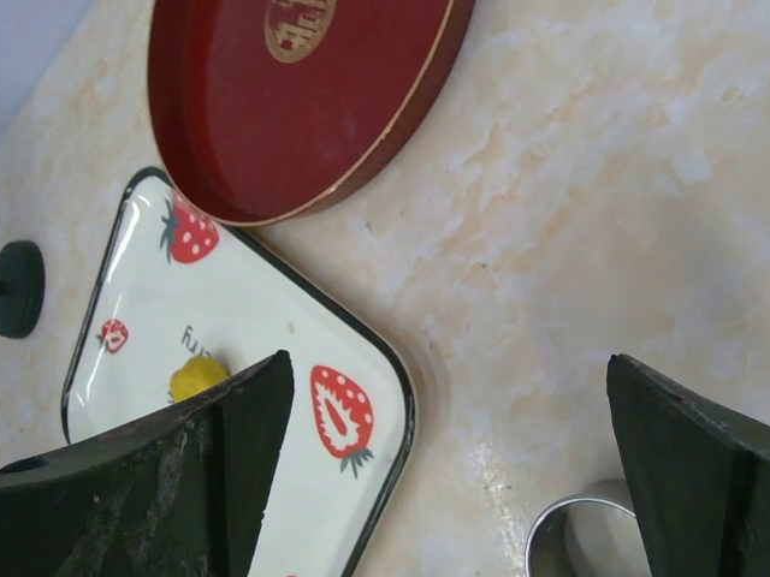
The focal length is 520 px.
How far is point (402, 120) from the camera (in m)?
0.274
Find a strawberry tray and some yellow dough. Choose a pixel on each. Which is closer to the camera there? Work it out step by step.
Strawberry tray: pixel (199, 295), depth ≈ 39.1 cm
Yellow dough: pixel (202, 373), depth ≈ 34.7 cm
Depths: 34.7 < 39.1
Closer: yellow dough
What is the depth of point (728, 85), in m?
0.209
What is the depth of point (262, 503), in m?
0.125
